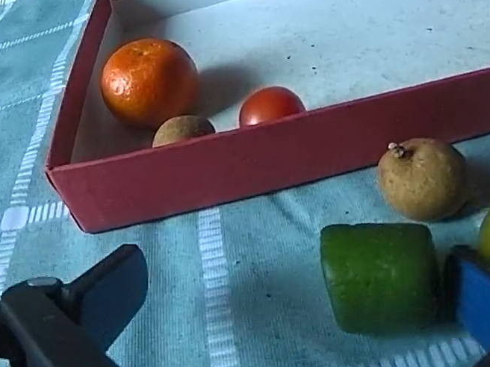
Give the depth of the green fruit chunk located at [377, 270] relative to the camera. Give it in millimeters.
Looks like 138 millimeters.

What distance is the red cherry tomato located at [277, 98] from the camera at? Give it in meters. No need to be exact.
That's 0.21 meters.

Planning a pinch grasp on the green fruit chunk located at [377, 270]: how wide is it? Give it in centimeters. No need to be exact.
My estimate is 3 centimeters.

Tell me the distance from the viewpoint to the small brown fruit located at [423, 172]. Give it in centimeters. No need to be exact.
Around 17 centimeters.

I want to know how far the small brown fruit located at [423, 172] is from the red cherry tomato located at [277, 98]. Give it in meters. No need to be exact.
0.07 meters

